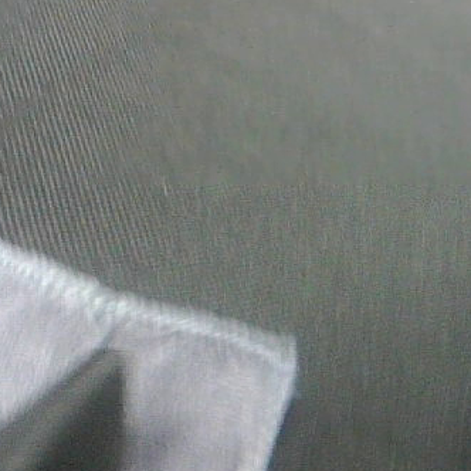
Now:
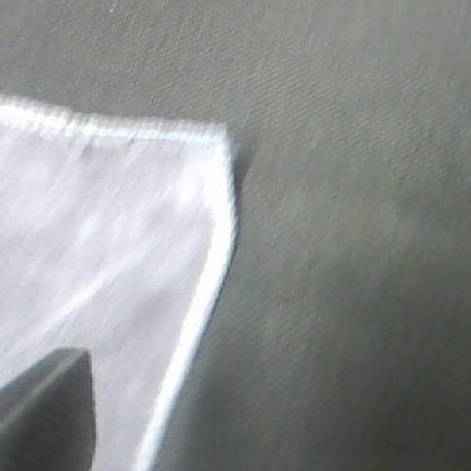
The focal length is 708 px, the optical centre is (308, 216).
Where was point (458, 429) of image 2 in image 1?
out of view
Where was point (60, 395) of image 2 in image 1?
on the gripper
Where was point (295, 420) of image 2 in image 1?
out of view
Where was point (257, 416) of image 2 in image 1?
out of view
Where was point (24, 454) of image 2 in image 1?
on the gripper
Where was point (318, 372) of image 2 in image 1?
out of view
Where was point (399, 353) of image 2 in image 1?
out of view
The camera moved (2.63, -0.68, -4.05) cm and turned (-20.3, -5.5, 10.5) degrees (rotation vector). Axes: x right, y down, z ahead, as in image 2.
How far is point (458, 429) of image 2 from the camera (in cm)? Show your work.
Same point in image 1: out of view, so can't triangulate
Estimated depth ≈ 20.4 cm
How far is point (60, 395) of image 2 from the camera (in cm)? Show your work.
Same point in image 1: it moves with the camera, so can't triangulate
Estimated depth ≈ 10.3 cm
